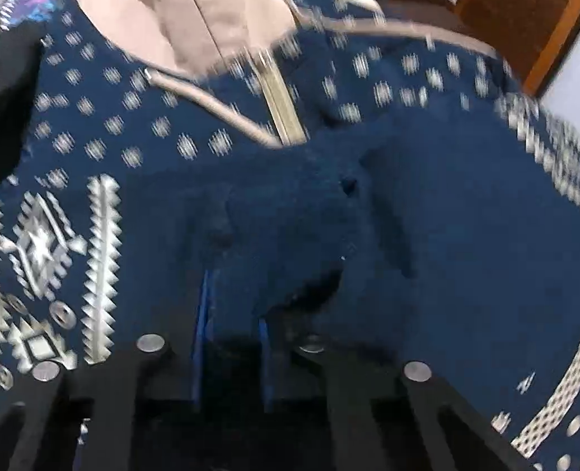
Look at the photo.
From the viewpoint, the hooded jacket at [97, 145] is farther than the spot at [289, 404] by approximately 8.7 cm.
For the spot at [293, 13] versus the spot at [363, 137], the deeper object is the spot at [293, 13].
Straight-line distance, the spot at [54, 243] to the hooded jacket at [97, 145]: 5.9 cm.
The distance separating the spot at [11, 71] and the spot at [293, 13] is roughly 19.6 cm.
